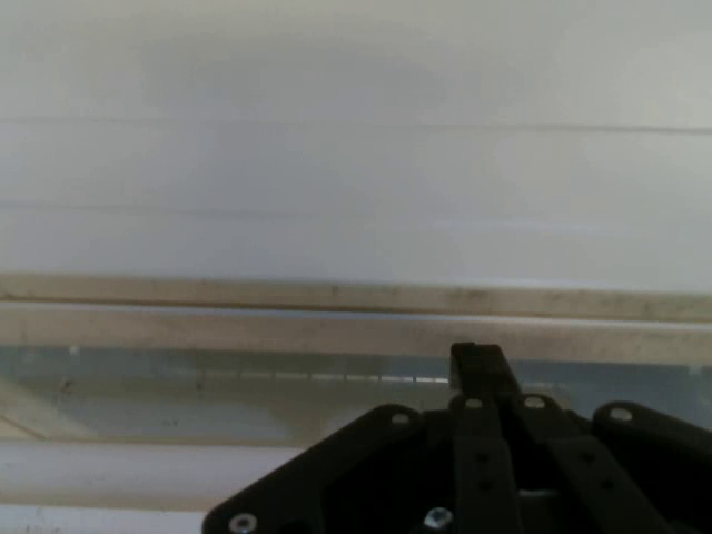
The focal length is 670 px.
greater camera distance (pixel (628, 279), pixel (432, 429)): pixel (628, 279)
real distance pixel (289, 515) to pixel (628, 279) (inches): 5.7
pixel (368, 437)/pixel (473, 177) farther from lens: pixel (473, 177)
